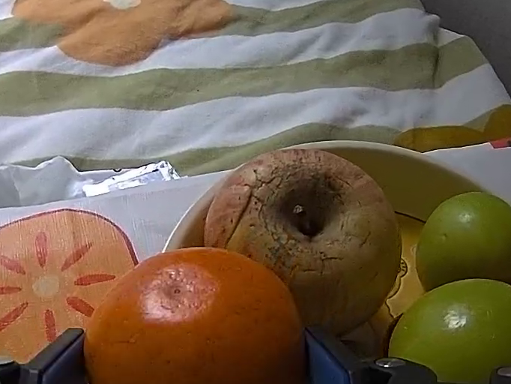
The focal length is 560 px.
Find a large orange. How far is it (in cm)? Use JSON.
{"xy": [194, 347], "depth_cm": 12.4}
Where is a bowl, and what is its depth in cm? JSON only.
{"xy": [414, 184], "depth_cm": 26.5}
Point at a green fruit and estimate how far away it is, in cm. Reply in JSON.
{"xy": [473, 327], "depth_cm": 15.1}
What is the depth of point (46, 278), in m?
0.241
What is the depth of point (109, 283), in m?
0.241
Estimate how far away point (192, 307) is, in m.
0.128
